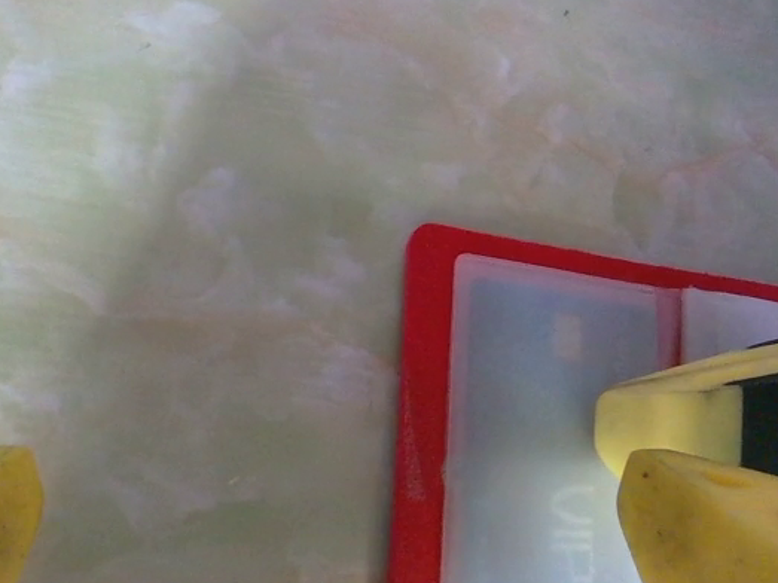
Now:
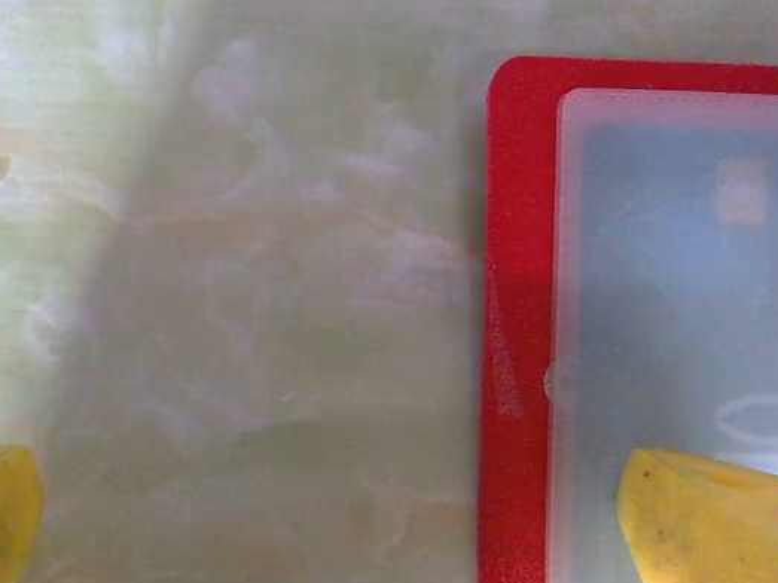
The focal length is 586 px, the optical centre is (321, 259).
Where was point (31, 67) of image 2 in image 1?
[28, 162]
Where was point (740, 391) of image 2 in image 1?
[567, 485]
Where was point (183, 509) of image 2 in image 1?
out of view
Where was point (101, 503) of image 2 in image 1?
[50, 579]
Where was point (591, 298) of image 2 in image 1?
[473, 408]
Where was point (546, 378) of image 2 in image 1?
[442, 469]
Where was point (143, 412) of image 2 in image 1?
[101, 491]
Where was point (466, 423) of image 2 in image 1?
[375, 506]
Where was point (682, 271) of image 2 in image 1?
[535, 392]
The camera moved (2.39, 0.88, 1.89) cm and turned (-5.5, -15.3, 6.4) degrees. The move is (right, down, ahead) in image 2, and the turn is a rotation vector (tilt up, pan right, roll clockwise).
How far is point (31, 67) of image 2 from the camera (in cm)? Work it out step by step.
Match in image 1: (28, 162)
Lens distortion: small
Without the rotation = (28, 162) rotated by (5.5, 15.3, -6.4) degrees = (190, 137)
Shift in x = 190 - 31 = 159 px
Pixels from centre = 190 - 321 = -131 px
Depth = (focal length * move right - pixels from centre * move ahead) / shift = (586 * 2.39 - (-131) * 1.89) / 159 = (1400.54 - (-247.59)) / 159 = 1648.13 / 159 = 10.4 cm
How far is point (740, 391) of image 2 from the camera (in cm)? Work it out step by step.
Match in image 1: (567, 485)
Lens distortion: small
Without the rotation = (567, 485) rotated by (5.5, 15.3, -6.4) degrees = (793, 413)
Shift in x = 793 - 740 = 53 px
Pixels from centre = 793 - 321 = 472 px
Depth = (focal length * move right - pixels from centre * move ahead) / shift = (586 * 2.39 - 472 * 1.89) / 53 = (1400.54 - 892.08) / 53 = 508.46 / 53 = 9.6 cm
